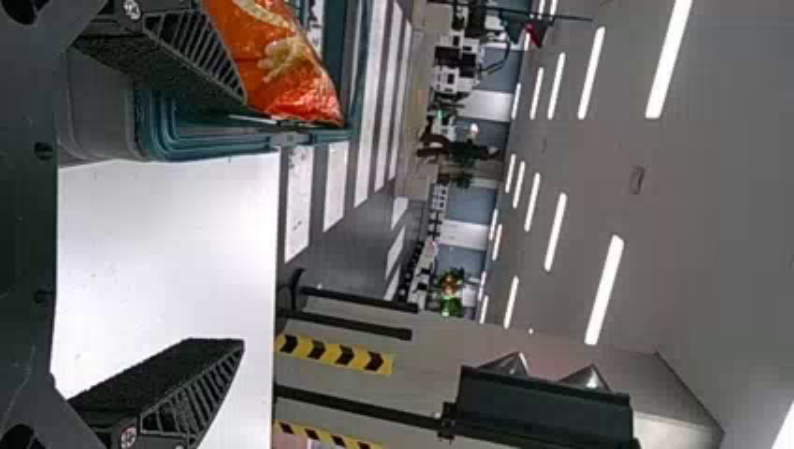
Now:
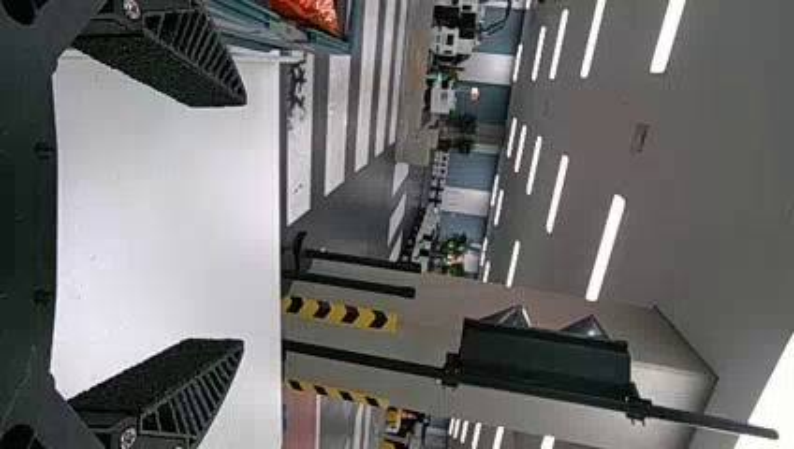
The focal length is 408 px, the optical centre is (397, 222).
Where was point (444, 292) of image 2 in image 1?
[441, 335]
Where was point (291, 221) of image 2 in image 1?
[288, 258]
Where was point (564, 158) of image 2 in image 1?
[562, 195]
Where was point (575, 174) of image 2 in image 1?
[574, 213]
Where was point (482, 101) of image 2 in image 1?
[481, 137]
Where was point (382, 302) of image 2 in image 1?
[378, 343]
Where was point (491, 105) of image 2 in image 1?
[490, 141]
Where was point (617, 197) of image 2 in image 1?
[615, 238]
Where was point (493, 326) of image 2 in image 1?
[492, 375]
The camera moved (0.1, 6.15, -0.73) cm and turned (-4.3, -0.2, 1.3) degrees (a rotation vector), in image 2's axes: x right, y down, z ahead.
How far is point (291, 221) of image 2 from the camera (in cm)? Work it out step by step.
In image 1: (288, 258)
Lens distortion: small
Without the rotation = (288, 258) rotated by (4.3, 0.2, -1.3) degrees = (290, 230)
Disparity in y = 230 - 221 = 9 px, too small to triangulate
Estimated depth ≈ 273.0 cm
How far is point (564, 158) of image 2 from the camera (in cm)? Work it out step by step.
In image 1: (562, 195)
Lens distortion: small
Without the rotation = (562, 195) rotated by (4.3, 0.2, -1.3) degrees = (564, 160)
Disparity in y = 160 - 158 = 2 px, too small to triangulate
Estimated depth ≈ 630.3 cm
